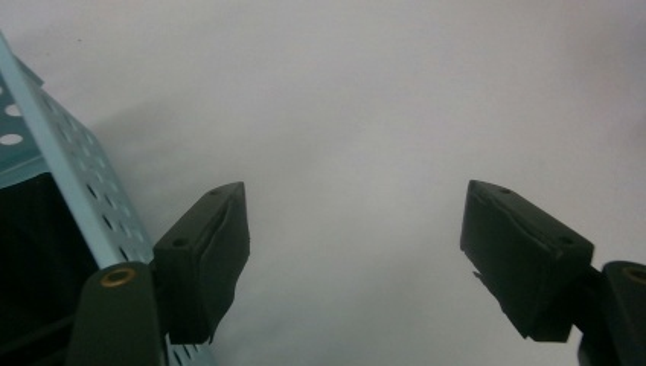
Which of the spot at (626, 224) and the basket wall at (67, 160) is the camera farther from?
spot at (626, 224)
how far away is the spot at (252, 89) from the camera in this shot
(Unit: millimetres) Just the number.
220
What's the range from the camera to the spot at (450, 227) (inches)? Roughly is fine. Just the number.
8
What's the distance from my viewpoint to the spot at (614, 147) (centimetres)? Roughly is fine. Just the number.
25
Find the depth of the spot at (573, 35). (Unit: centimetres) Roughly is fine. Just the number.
28
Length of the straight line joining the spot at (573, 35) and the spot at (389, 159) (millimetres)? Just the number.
211
